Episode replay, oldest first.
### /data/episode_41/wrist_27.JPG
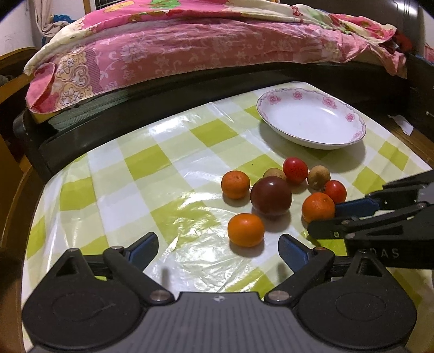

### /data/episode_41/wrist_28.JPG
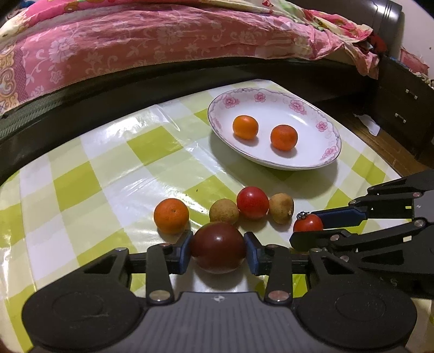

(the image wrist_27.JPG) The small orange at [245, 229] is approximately 3.4 centimetres in width.
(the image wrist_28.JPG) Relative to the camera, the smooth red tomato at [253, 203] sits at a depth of 17.2 centimetres.
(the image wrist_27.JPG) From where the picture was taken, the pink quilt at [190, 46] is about 29.0 centimetres away.
